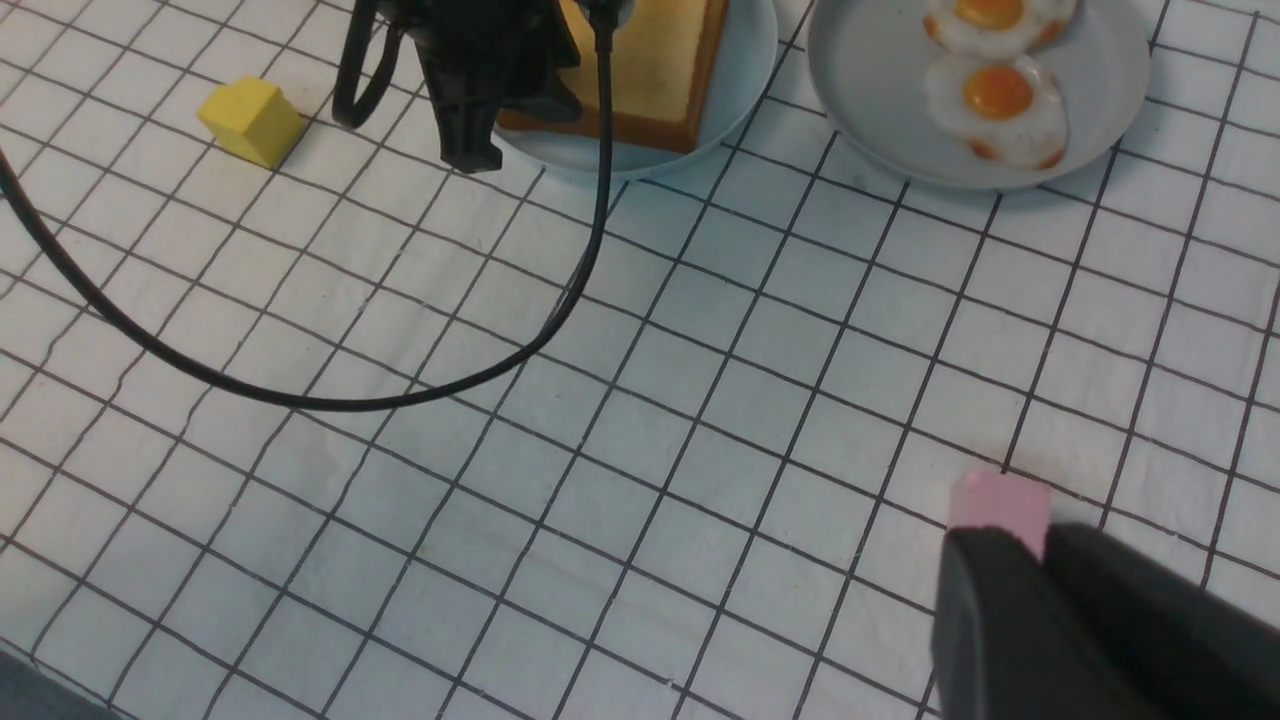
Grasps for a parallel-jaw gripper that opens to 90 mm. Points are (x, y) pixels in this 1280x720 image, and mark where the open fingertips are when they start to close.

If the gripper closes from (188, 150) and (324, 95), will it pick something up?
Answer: Yes

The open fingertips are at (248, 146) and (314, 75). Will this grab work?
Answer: No

